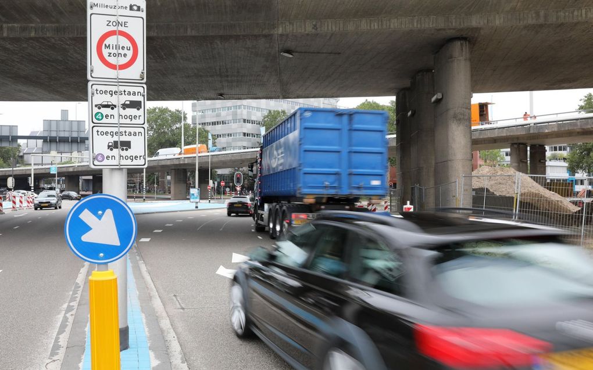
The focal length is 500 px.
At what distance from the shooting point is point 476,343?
7.29 ft

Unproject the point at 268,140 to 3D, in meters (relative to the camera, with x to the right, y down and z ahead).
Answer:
(-1.03, -1.64, 18.17)

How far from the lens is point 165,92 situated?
25.3 meters

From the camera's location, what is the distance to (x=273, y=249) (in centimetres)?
473

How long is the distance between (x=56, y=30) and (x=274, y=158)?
312 inches

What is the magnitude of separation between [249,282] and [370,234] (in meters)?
1.99

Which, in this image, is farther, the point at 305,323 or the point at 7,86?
the point at 7,86

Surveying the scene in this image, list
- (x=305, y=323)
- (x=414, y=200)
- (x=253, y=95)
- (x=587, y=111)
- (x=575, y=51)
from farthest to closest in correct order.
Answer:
(x=587, y=111)
(x=253, y=95)
(x=414, y=200)
(x=575, y=51)
(x=305, y=323)

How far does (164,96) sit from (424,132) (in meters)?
13.6

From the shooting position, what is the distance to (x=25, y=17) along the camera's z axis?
14.9 m

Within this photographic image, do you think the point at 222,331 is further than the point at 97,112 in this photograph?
Yes

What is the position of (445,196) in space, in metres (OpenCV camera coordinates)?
(4.99, 0.39, 16.66)

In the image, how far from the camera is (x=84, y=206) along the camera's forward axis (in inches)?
144

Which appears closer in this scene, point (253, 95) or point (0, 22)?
point (0, 22)

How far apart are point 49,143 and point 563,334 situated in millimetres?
50744

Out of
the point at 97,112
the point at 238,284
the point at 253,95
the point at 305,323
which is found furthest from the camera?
the point at 253,95

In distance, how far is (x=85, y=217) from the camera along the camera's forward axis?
3.65m

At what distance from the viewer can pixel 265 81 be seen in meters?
22.8

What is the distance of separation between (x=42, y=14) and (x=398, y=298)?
15494 mm

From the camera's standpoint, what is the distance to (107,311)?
11.2ft

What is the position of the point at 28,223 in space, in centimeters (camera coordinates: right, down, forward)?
(-1310, 187, 2420)

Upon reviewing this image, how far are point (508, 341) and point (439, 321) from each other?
1.04 ft

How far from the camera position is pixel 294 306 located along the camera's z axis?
12.3ft
